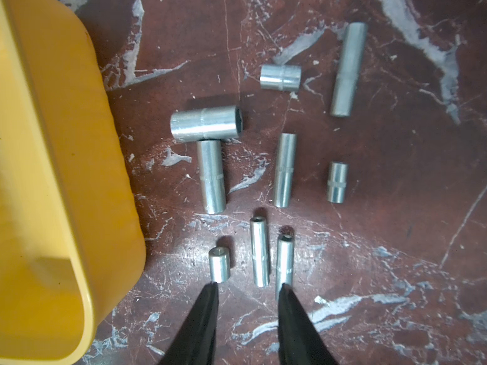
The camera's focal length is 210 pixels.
How far is the yellow storage box seen at (47, 240) beyond where the jaws currently end, along the gripper axis, in meters? -> approximately 0.095 m
The short socket seen at (220, 252) — how far ahead of the fingertips along the approach axis, in meters? -> approximately 0.060 m
In this picture, the yellow storage box seen at (47, 240) is left of the gripper or right? -> left
